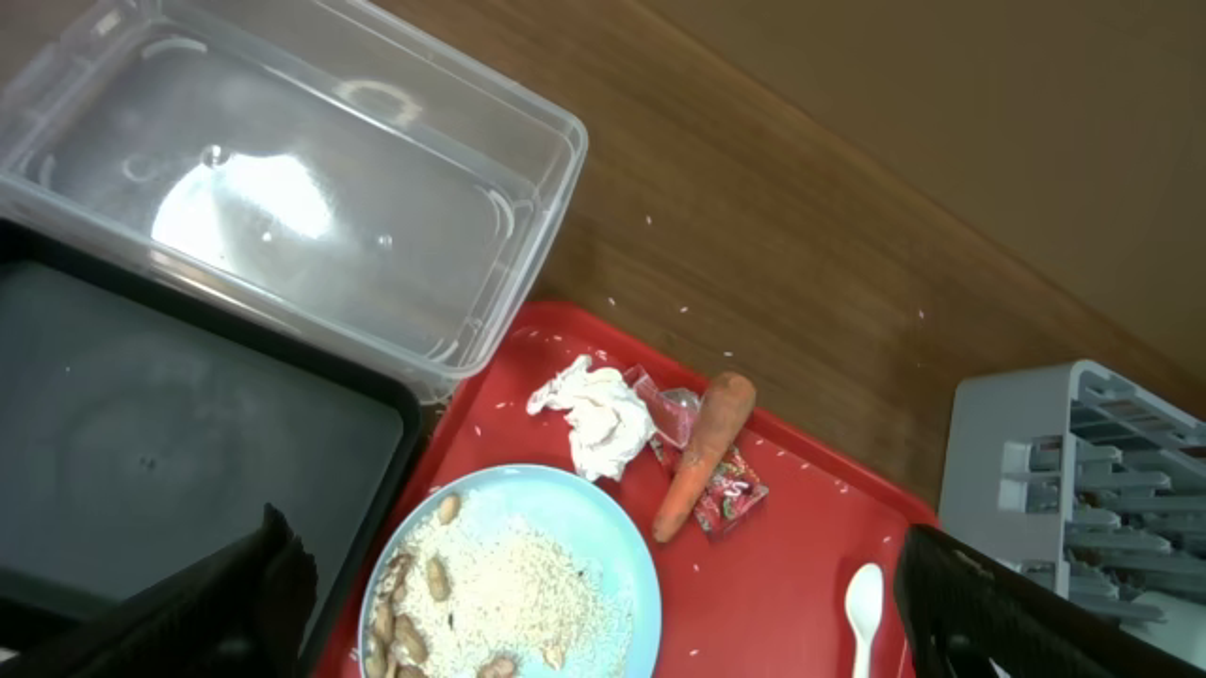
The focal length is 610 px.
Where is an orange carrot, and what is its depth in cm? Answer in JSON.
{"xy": [726, 407], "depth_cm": 43.0}
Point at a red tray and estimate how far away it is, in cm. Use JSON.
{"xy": [750, 584], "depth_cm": 44.4}
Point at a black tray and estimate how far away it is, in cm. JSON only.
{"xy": [181, 417], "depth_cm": 36.0}
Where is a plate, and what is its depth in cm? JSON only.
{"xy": [541, 496], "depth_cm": 40.6}
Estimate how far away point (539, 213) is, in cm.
39.0
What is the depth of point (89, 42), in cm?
40.2
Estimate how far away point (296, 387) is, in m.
0.38
